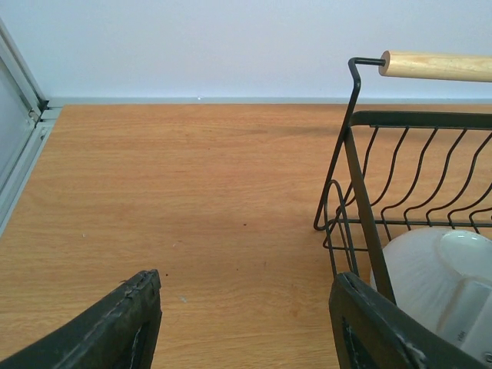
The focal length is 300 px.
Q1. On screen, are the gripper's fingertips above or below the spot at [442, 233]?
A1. below

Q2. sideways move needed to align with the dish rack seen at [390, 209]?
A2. right by 17.9 centimeters

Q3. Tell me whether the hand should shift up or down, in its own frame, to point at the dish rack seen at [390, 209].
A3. down

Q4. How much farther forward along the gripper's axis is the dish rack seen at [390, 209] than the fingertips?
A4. ~25.5 centimeters

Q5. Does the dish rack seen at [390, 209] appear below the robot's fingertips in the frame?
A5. no

